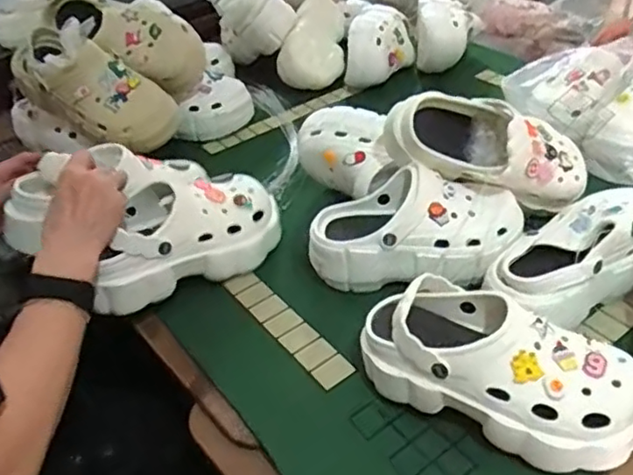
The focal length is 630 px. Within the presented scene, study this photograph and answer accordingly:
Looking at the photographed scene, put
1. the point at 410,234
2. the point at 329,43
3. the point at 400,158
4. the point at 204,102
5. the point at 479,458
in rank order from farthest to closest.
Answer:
the point at 329,43, the point at 204,102, the point at 400,158, the point at 410,234, the point at 479,458

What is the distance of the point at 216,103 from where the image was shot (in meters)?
1.015

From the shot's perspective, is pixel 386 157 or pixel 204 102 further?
pixel 204 102

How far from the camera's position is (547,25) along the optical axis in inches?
52.73

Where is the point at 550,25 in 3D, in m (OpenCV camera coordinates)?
(0.508, -0.459, 1.343)

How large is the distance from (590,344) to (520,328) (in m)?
0.066

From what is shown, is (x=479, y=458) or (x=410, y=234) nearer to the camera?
(x=479, y=458)

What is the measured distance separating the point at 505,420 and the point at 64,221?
1.504 ft

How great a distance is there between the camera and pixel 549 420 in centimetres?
53.5

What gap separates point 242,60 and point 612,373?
89.3cm

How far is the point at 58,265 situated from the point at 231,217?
209 mm

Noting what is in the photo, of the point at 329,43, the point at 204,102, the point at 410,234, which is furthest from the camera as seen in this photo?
the point at 329,43

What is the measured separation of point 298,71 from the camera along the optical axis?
3.815 ft

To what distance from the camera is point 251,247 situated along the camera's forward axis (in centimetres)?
76.1

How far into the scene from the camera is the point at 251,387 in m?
0.647

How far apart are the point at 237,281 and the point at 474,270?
279 millimetres

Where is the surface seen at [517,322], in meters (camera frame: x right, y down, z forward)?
(0.181, 0.076, 0.561)

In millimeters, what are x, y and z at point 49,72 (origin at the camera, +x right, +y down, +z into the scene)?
(-382, -236, 901)

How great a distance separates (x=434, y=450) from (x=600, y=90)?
0.597 metres

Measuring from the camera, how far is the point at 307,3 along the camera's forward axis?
4.005 feet

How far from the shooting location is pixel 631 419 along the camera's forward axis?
1.746ft

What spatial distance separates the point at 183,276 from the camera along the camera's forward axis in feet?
2.351

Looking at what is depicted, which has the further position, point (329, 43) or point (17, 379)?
point (329, 43)
